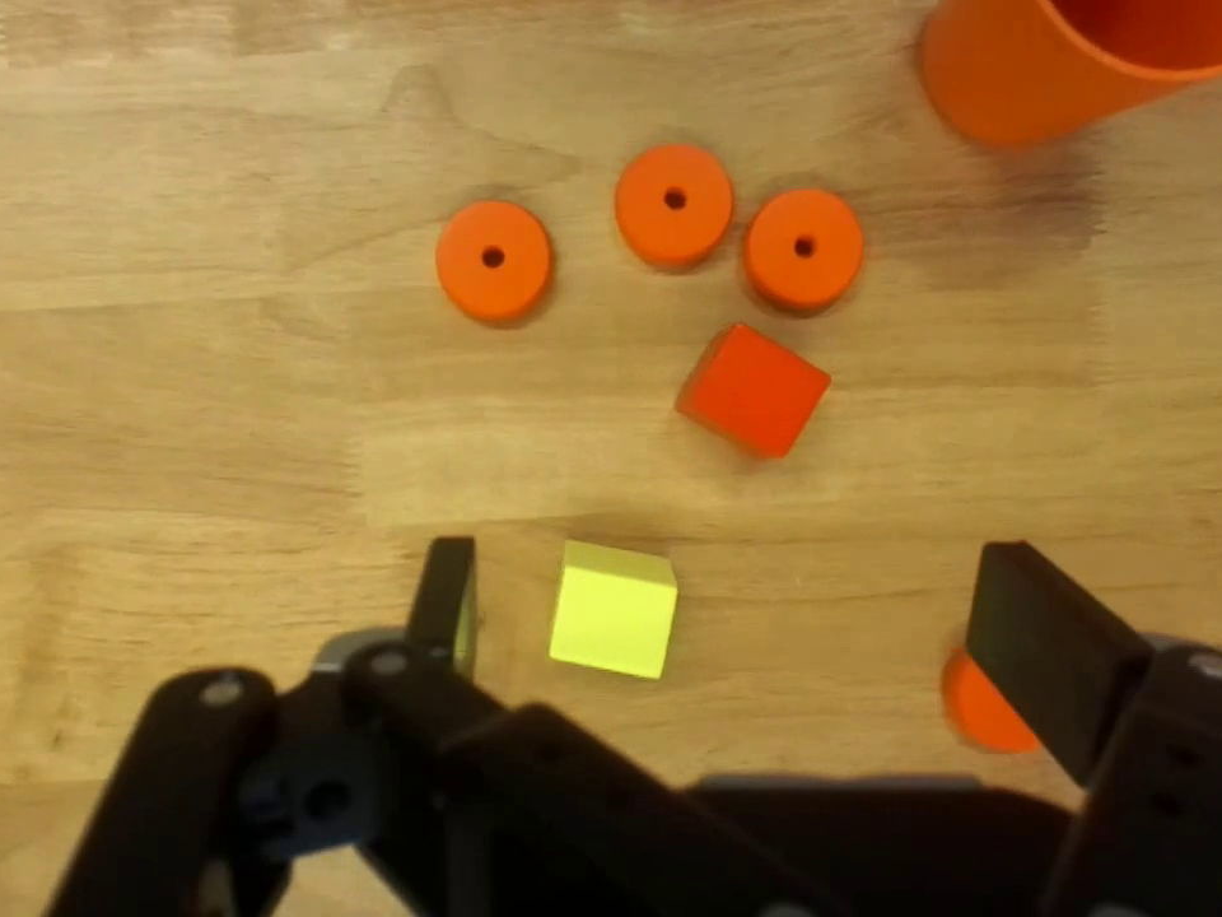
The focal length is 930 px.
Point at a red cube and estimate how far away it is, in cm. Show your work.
Pixel: (758, 391)
Edges: (700, 361), (806, 424)
Span in the image = √((806 − 700)² + (424 − 361)²) = 123 px
Real span ≈ 3.5 cm
Distance from the camera = focal length × real span ÷ span in the image = 930 × 3.5 ÷ 123 = 26.5 cm
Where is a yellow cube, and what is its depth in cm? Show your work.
Pixel: (614, 618)
Edges: (603, 669), (625, 550)
Span in the image = √((625 − 603)² + (669 − 550)²) = 121 px
Real span ≈ 3.8 cm
Distance from the camera = focal length × real span ÷ span in the image = 930 × 3.8 ÷ 121 = 29.2 cm
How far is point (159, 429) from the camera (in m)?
0.300
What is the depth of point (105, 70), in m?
0.298
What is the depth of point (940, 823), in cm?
9.1
